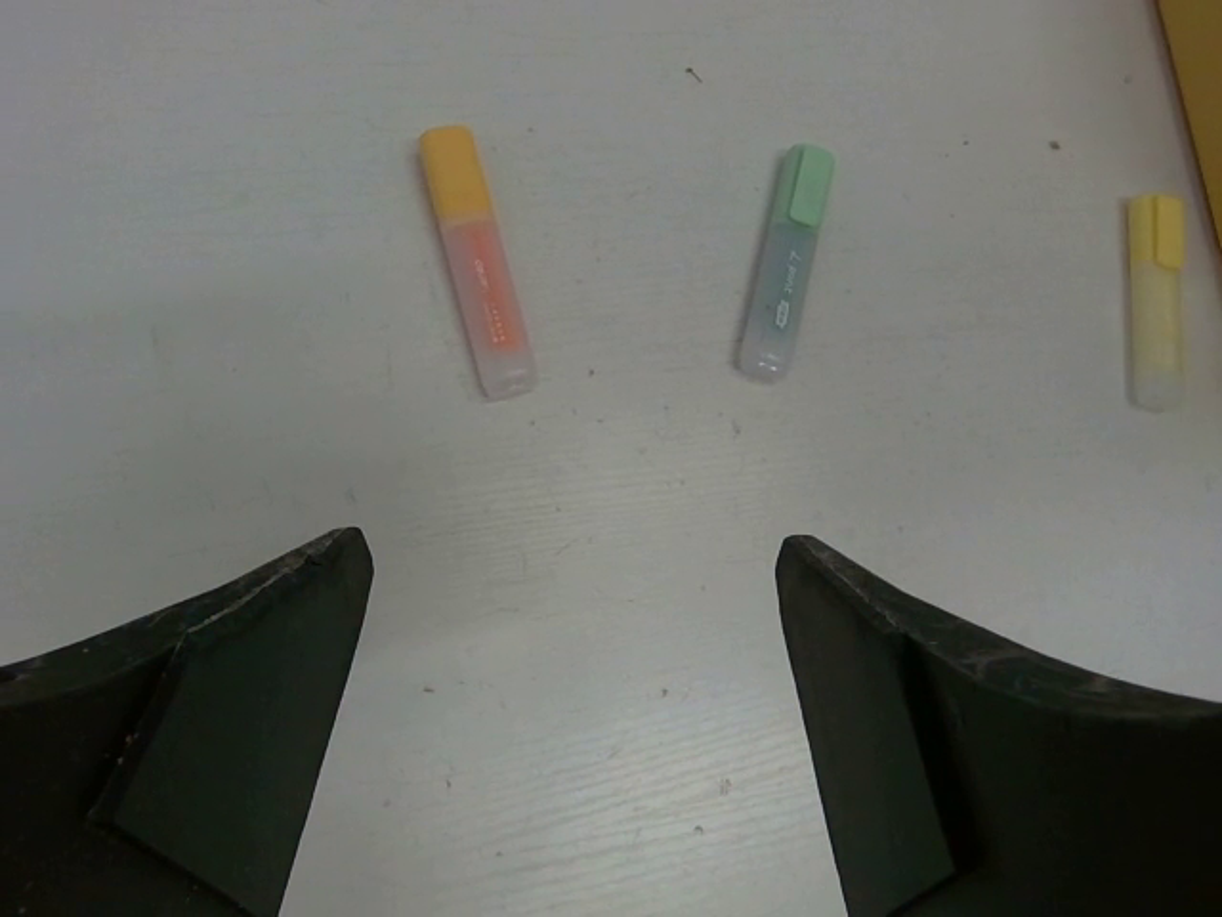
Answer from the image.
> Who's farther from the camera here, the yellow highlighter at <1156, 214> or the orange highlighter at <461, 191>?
The yellow highlighter, I'd say.
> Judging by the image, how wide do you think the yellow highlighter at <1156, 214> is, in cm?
Just about 2.7 cm.
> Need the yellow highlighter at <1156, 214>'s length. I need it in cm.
About 11.5 cm, I think.
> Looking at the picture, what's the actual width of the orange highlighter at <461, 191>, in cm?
My estimate is 2.3 cm.
